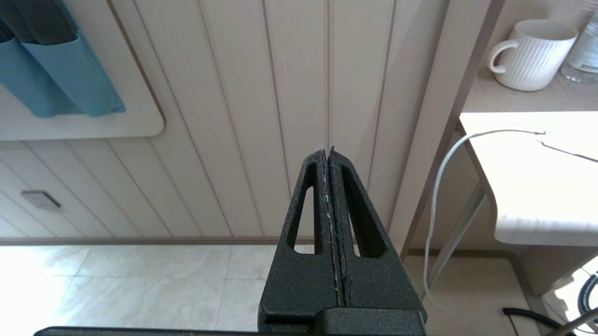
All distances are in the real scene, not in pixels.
| the spot at pixel (93, 118)–the spot at pixel (496, 55) distance | 86.7cm |
| the spot at pixel (181, 206)/the spot at pixel (496, 55) closer to camera | the spot at pixel (496, 55) |
| sensor-to-spot at pixel (235, 134) distance | 77.1cm |
| farther object (the spot at pixel (93, 118) | the spot at pixel (308, 22)) | the spot at pixel (93, 118) |
